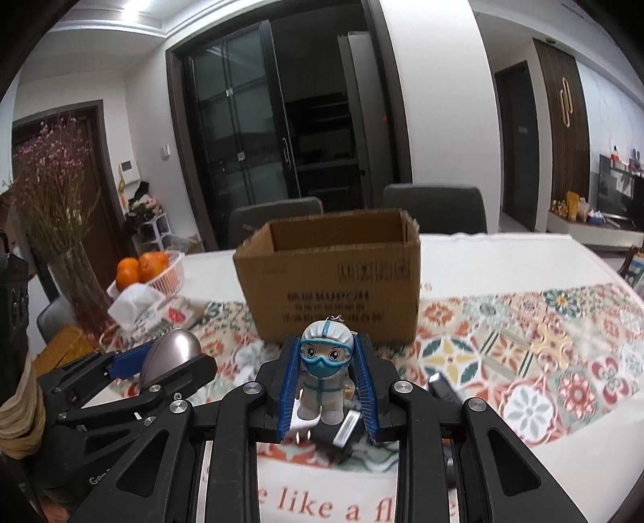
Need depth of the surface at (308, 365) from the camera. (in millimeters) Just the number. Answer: 100
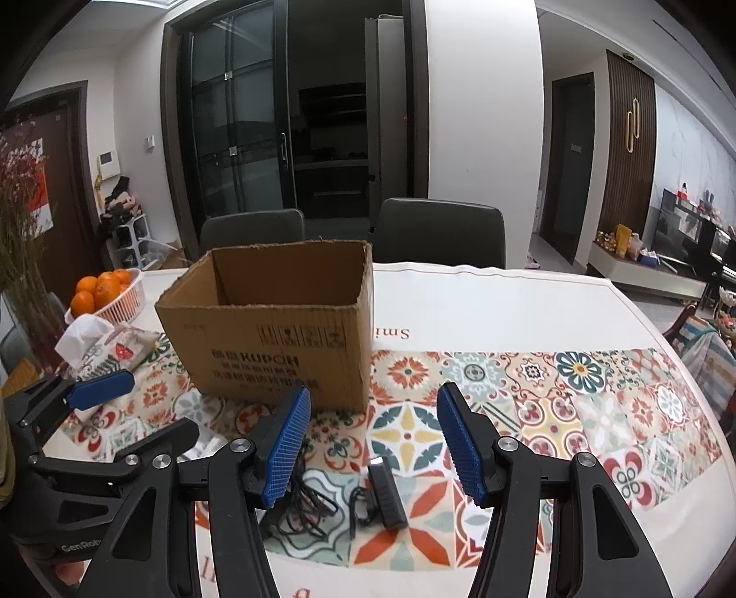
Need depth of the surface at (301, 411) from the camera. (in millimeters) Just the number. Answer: 101
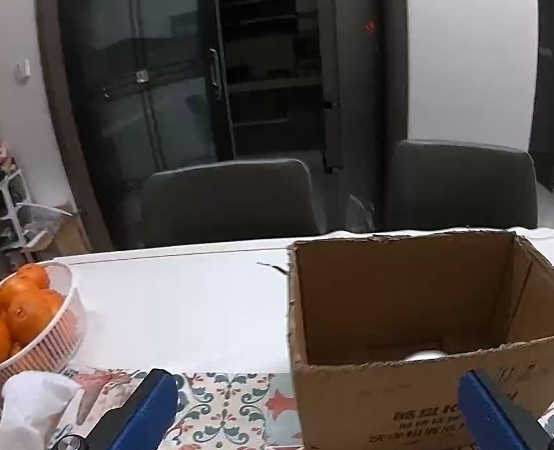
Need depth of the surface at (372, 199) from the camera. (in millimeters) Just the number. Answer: 1675
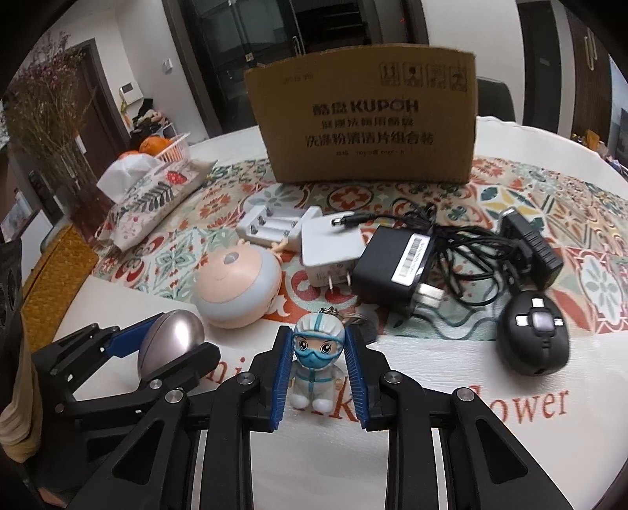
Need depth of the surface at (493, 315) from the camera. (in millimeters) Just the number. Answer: 128
